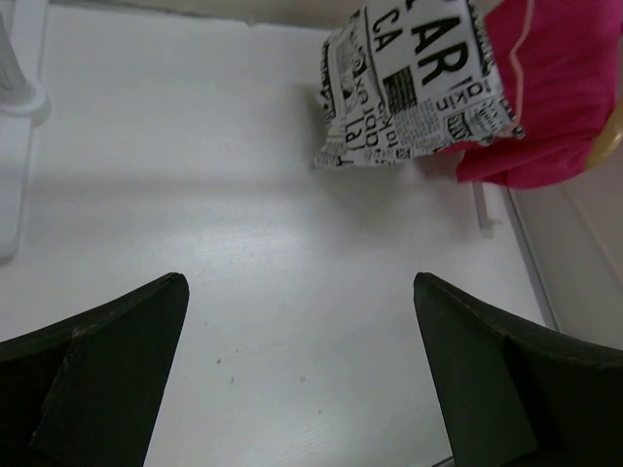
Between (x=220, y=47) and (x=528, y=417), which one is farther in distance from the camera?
(x=220, y=47)

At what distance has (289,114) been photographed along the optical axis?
23.03 inches

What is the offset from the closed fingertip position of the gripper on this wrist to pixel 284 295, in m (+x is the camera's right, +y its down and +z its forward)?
(-0.033, 0.058, 0.352)

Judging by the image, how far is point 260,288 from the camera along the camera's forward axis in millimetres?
491

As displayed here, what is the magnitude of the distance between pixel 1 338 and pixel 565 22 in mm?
734

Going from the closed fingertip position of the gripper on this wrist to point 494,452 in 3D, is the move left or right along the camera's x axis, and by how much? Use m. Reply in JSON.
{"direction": "right", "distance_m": 0.047}

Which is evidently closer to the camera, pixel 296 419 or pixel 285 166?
pixel 296 419

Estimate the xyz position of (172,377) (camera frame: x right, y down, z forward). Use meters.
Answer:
(-0.158, 0.156, 0.424)

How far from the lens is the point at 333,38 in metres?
0.526

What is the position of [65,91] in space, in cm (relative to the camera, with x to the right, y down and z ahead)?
(-30.6, -18.1, 46.4)

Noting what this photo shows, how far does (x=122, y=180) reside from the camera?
0.461 meters

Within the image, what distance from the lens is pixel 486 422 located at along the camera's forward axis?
0.293ft

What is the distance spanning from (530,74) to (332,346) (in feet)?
1.458

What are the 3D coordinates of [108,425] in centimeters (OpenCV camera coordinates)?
(-5.1, 4.6, 9.3)

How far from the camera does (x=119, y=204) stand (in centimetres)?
45.2

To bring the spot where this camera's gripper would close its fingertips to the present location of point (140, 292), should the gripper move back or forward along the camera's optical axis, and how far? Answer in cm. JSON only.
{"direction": "back", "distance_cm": 3.2}

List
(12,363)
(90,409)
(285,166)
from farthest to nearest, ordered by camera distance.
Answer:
(285,166) > (90,409) > (12,363)

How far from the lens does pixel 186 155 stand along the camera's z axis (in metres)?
0.502

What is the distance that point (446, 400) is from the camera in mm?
116

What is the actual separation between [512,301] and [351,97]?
44.7 centimetres

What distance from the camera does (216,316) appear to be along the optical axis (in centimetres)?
46.0

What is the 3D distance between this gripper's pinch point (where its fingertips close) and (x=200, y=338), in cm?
33.9

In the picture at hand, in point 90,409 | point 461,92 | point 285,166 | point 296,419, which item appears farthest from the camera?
point 285,166

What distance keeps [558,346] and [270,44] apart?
64.3cm

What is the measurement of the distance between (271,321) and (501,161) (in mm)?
394

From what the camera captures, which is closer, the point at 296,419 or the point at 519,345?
the point at 519,345

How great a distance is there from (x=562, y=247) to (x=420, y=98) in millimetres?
500
